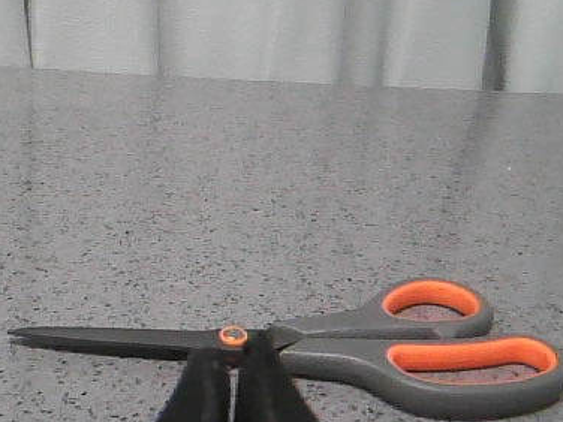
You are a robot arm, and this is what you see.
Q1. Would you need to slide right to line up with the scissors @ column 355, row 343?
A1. yes

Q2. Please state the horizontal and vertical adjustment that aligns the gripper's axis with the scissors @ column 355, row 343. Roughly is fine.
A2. 2 in to the right, 3 in down.

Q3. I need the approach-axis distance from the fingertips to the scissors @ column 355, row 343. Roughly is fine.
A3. Approximately 5 in.

